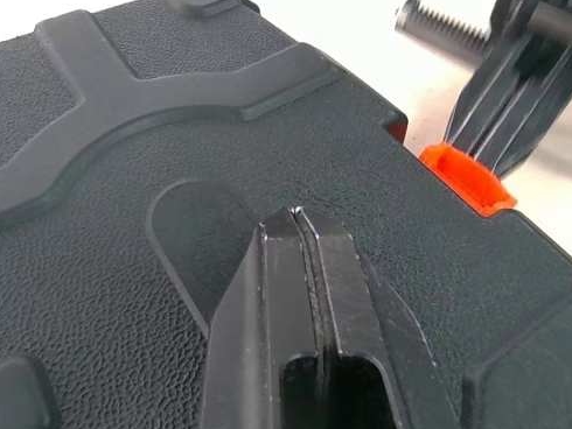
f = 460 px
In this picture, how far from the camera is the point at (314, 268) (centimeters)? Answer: 7.1
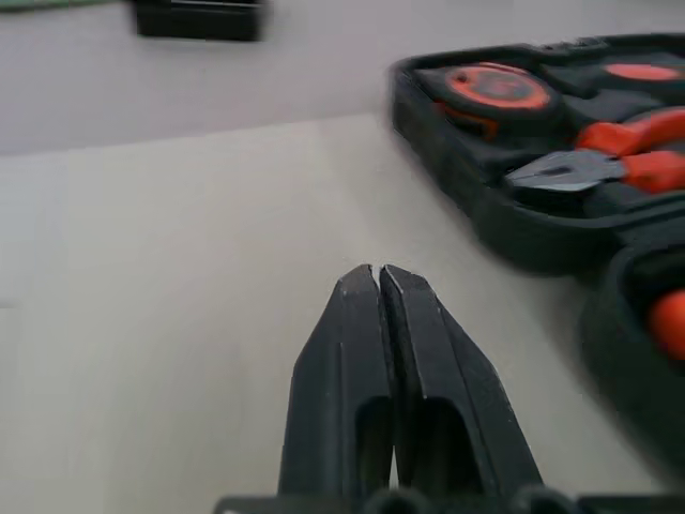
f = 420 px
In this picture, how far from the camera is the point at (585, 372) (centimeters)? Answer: 13.5
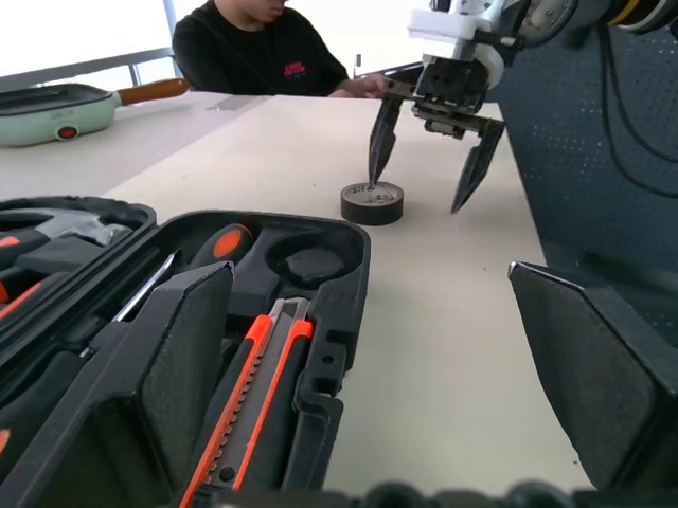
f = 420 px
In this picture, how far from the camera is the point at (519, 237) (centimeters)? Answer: 31.3
